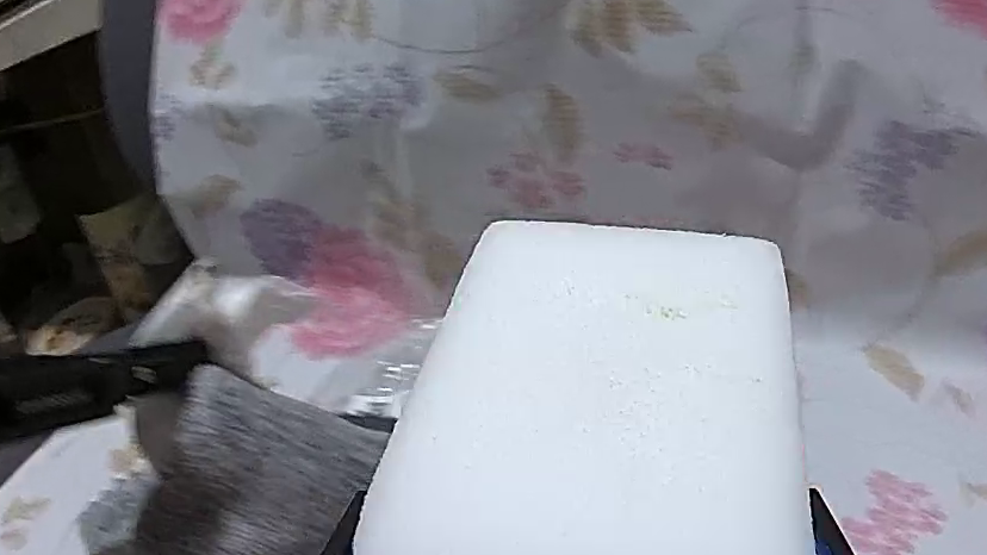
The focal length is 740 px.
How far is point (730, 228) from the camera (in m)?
0.397
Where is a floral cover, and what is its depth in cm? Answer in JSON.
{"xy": [976, 18], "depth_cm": 29.5}
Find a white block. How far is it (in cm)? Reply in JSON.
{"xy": [585, 507], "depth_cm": 10.1}
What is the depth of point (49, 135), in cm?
119.1
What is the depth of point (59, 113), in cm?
120.4
